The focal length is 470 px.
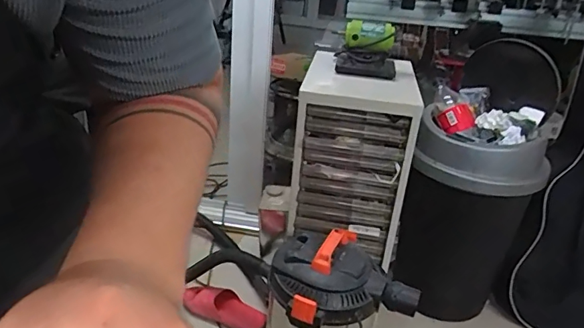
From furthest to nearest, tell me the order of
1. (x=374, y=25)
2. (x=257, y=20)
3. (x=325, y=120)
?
(x=257, y=20)
(x=374, y=25)
(x=325, y=120)

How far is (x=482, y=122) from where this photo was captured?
1.302 metres

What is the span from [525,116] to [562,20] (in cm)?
95.3

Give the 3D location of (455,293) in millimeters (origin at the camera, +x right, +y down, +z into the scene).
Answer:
(484, 384, 1393)

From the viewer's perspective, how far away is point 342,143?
1165mm

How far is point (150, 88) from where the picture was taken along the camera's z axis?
35.6 centimetres

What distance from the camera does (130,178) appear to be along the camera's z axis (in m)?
0.288

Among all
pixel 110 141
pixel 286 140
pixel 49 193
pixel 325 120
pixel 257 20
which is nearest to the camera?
pixel 110 141

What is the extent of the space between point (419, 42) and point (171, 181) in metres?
1.151

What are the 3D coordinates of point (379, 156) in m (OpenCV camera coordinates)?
(0.215, -0.017, 1.155)

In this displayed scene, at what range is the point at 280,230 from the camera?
1534mm

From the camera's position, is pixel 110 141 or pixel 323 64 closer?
pixel 110 141

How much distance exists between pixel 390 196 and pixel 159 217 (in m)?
0.967

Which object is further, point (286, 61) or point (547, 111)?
point (286, 61)

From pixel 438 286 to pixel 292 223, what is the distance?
51.5 centimetres

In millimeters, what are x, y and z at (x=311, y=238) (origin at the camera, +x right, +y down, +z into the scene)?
(46, 179, 1122)

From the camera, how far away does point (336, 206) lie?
1.219 meters

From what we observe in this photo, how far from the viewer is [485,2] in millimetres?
1623

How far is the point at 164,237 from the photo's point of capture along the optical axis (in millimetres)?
267

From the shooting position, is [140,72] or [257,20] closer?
[140,72]

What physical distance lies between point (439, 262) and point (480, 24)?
3.110ft

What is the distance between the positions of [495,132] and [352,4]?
31.21 inches

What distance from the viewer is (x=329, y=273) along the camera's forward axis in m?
0.999
